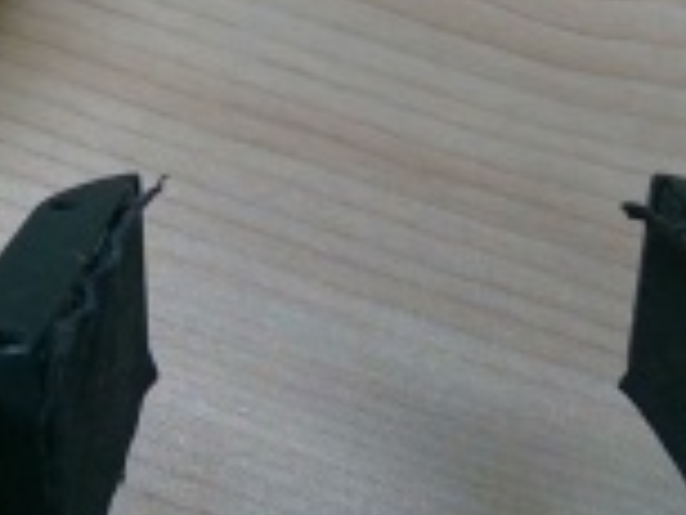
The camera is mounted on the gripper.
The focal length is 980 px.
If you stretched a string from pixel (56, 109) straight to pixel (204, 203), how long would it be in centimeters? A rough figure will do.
3 cm

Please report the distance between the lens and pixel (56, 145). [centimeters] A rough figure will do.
16 cm

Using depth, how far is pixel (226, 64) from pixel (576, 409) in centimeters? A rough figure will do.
8 cm

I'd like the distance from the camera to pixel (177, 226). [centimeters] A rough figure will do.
15 cm

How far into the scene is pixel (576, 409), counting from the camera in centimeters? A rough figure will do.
14 cm

